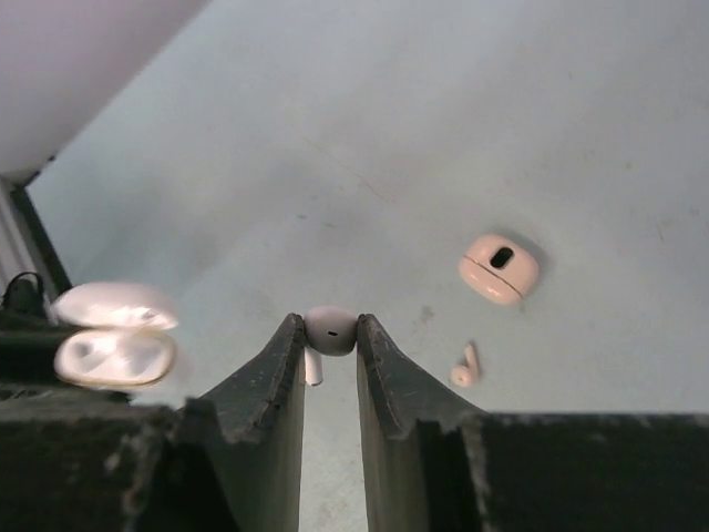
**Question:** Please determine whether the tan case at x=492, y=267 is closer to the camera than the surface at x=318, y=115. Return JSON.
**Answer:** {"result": true}

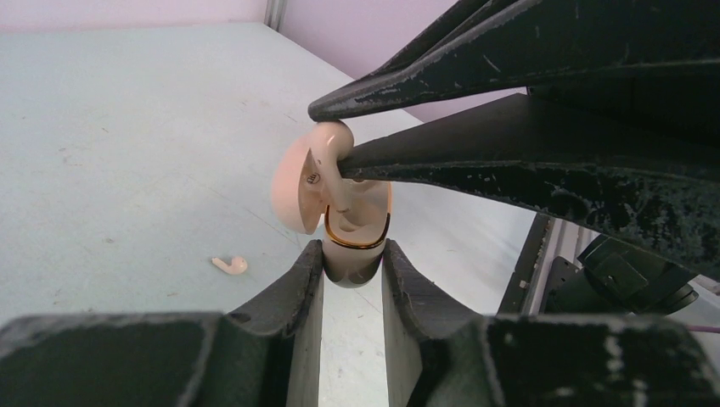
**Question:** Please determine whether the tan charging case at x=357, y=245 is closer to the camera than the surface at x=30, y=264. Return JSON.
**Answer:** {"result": true}

